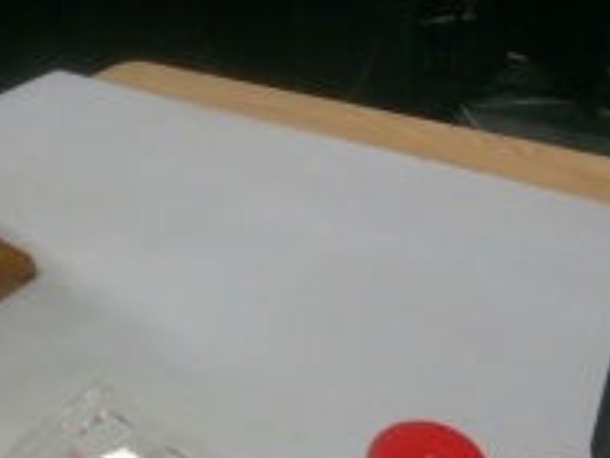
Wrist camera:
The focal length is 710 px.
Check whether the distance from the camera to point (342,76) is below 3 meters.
yes
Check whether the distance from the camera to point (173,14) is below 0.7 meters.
no
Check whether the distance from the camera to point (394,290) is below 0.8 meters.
yes
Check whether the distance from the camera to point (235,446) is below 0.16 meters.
no
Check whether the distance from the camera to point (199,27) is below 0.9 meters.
no
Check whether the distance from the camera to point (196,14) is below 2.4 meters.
yes
